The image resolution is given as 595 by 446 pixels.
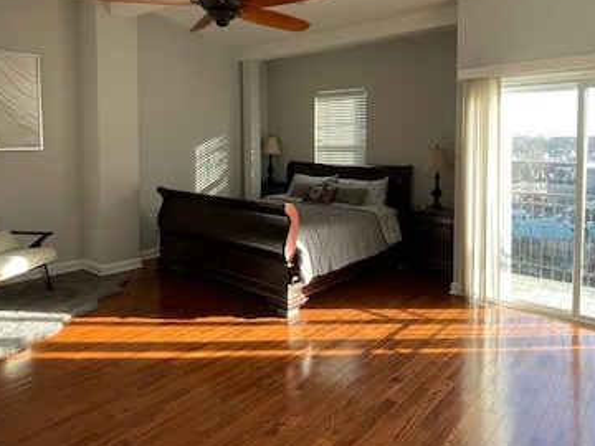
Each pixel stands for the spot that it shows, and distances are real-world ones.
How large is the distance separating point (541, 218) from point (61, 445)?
3.74m

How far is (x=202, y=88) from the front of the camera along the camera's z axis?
5822 millimetres

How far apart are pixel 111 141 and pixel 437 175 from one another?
3.62 metres

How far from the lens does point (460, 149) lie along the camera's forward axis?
3963 mm

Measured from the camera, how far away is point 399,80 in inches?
204

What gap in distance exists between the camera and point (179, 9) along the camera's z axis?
15.5ft

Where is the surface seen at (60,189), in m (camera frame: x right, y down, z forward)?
(-2.55, -0.40, 4.82)

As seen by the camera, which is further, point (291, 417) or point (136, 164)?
point (136, 164)

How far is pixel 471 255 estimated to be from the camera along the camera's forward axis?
4086 millimetres

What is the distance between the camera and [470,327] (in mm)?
3506

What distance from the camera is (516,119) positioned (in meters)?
3.79

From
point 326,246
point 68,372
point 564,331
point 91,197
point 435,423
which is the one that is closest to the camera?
point 435,423

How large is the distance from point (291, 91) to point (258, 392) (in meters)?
4.68

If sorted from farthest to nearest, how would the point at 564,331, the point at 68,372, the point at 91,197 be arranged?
the point at 91,197 > the point at 564,331 > the point at 68,372

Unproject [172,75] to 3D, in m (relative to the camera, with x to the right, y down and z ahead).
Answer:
(-1.59, -1.91, 5.45)

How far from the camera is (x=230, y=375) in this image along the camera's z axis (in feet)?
9.37

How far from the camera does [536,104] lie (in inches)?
143

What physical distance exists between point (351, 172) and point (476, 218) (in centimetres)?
200

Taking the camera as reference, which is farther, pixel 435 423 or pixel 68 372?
pixel 68 372

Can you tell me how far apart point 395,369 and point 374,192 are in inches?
102

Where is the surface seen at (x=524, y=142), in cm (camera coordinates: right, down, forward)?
(201, -73, 377)

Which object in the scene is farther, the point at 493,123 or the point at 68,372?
the point at 493,123

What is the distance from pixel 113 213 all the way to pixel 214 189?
5.39 ft
